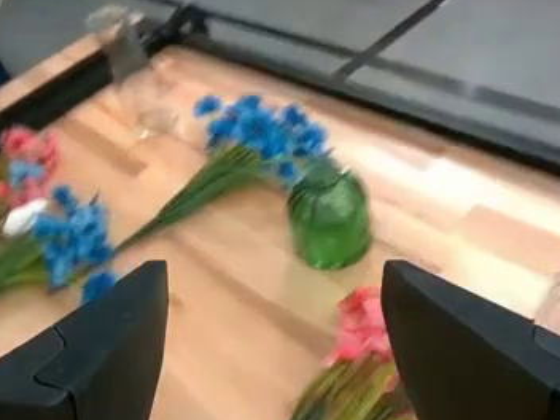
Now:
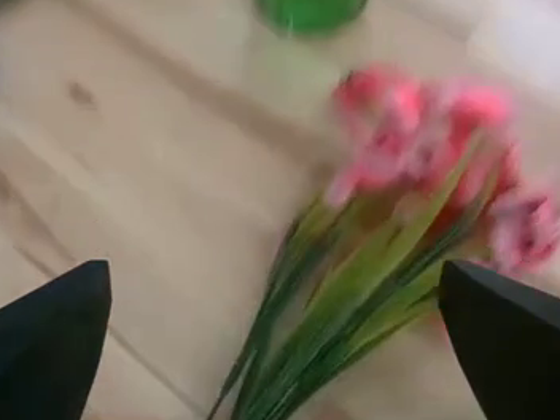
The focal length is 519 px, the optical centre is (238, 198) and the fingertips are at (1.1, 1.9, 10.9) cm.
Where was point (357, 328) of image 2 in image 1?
out of view
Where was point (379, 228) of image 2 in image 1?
[358, 388]
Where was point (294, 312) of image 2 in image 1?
out of view
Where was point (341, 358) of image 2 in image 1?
out of view
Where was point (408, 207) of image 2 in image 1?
[375, 375]
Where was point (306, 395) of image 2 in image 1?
out of view
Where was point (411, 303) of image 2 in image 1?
out of view
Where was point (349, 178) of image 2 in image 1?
[342, 356]
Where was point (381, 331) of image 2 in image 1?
out of view
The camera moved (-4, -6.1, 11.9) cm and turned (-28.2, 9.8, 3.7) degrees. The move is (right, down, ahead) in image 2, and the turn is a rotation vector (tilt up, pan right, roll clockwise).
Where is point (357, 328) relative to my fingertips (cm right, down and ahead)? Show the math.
Same point in image 1: out of view, so can't triangulate
Depth ≈ 21.1 cm
Right of the camera = (x − centre x) × depth / focal length = (357 − 238) × 21.1 / 519 = 4.8 cm
Down from the camera = (y − centre y) × depth / focal length = (328 − 198) × 21.1 / 519 = 5.3 cm
From the fingertips = (right, down, depth) − fingertips = (4.8, 5.3, 21.1) − (1.1, 1.9, 10.9) = (3.7, 3.4, 10.2) cm
Between the fingers? no
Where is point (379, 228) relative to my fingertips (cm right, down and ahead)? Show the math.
Same point in image 1: (358, 388)
Lens distortion: small
Corrected for the turn = (358, 388) rotated by (28.2, -9.8, -3.7) degrees = (265, 118)
Parallax in x = 265 − 379 = -114 px
Pixels from centre = 265 − 238 = 27 px
Depth = (focal length × move right − pixels from centre × move ahead) / parallax = (519 × (-4) − 27 × 11.9) / (-114) = (-2076 − 321.3) / (-114) = -2397.3 / (-114) = 21.0 cm
Right of the camera = (x − centre x) × depth / focal length = (379 − 238) × 21.0 / 519 = 5.7 cm
Down from the camera = (y − centre y) × depth / focal length = (228 − 198) × 21.0 / 519 = 1.2 cm
From the fingertips = (right, down, depth) − fingertips = (5.7, 1.2, 21.0) − (1.1, 1.9, 10.9) = (4.6, -0.7, 10.1) cm
Between the fingers? no
